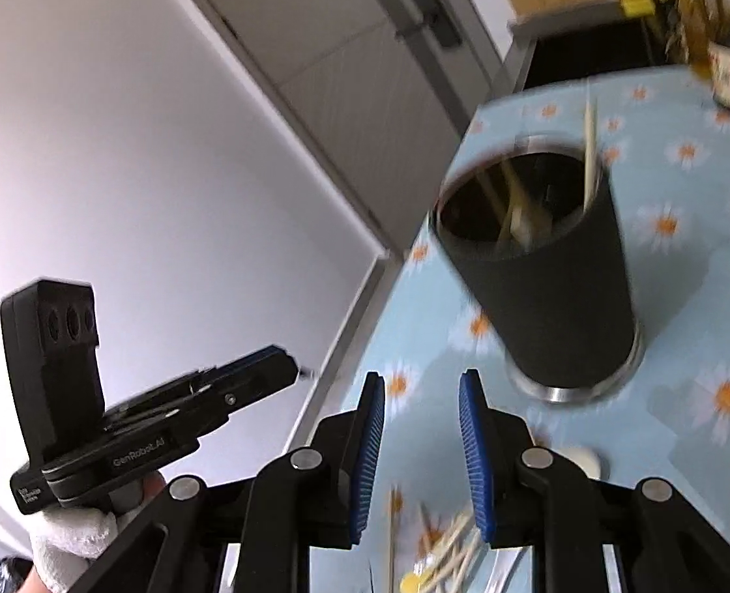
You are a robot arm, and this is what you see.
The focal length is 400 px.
the surface at (493, 68) z-depth (m) = 1.05
the surface at (511, 324) z-depth (m) = 0.23
estimated depth of the surface at (208, 222) (m) = 1.41
the surface at (397, 221) ↔ the surface at (511, 324) distance (m) = 1.66
the surface at (397, 221) depth (from camera) (m) = 1.84
